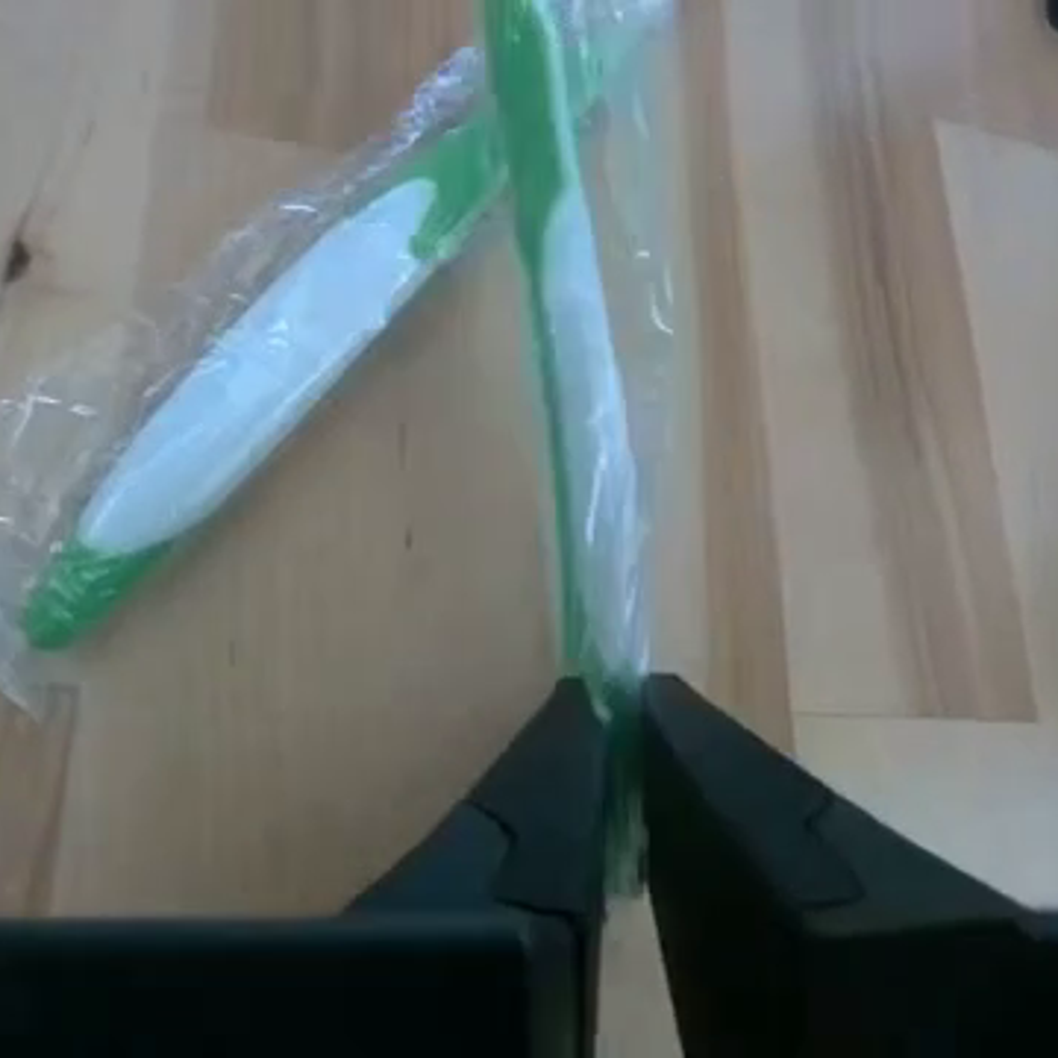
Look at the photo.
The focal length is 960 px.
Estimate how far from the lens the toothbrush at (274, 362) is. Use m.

0.112

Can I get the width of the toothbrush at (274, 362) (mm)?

14

